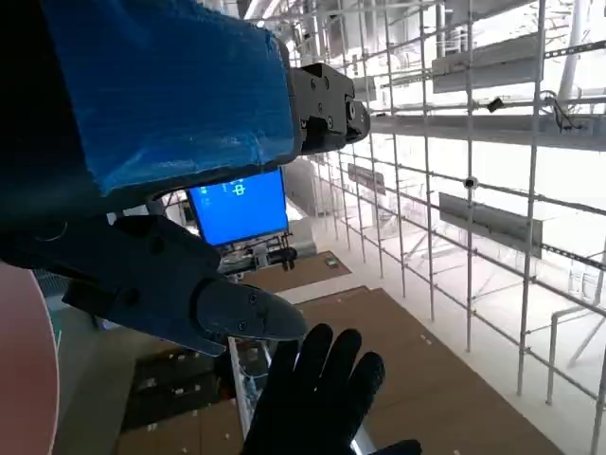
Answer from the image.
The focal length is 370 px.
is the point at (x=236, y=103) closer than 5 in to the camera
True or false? True
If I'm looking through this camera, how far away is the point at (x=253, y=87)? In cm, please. Roughly 5.7 cm
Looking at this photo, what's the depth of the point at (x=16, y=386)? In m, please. Roughly 0.219 m
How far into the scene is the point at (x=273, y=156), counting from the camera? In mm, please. Roughly 64 mm
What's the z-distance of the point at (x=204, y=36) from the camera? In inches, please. Roughly 2.0 in
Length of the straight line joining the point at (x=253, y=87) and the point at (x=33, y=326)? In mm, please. Roughly 252 mm
